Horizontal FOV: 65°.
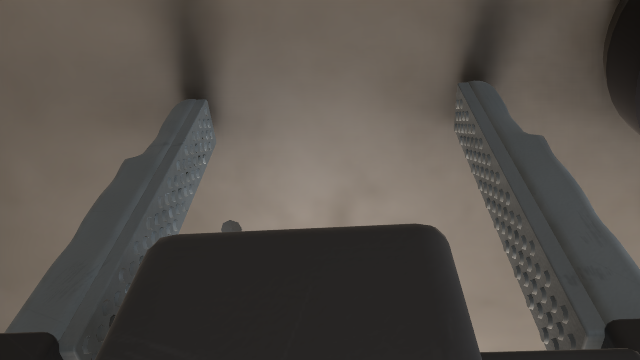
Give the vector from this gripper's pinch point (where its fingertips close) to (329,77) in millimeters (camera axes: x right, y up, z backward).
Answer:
(-1, 11, 3)

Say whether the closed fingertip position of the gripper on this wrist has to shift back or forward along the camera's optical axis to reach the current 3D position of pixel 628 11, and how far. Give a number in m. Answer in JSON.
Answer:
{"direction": "back", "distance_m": 0.028}

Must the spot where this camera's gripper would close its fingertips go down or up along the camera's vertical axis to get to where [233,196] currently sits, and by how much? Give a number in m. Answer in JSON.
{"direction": "down", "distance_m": 0.029}

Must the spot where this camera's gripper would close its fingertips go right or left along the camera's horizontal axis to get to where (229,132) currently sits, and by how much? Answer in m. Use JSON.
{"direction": "left", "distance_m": 0.036}

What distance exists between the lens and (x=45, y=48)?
0.531ft

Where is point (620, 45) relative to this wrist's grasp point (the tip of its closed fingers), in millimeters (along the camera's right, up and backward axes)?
(81, 16, 25)

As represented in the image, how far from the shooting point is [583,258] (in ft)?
0.289

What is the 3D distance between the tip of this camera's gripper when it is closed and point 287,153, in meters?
0.024

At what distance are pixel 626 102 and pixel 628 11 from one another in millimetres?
25

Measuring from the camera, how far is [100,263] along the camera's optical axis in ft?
0.322

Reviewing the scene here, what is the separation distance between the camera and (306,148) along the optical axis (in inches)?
7.03

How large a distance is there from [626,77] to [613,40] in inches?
0.50

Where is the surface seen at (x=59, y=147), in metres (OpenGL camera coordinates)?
(-0.095, 0.012, -0.182)

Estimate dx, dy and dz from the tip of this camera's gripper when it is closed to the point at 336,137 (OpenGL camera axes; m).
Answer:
(0.002, -0.007, -0.009)

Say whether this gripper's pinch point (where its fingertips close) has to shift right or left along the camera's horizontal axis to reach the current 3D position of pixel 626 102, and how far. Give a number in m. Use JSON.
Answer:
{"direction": "right", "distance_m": 0.085}

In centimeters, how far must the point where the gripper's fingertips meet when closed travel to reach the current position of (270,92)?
2.2

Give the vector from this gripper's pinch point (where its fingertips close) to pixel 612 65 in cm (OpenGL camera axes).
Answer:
(8.2, 1.2, 2.0)

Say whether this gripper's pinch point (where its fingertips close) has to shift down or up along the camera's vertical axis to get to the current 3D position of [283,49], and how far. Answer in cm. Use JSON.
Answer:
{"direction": "up", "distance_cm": 1.9}

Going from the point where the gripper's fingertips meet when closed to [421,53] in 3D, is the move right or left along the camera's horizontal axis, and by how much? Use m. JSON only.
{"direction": "right", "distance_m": 0.028}
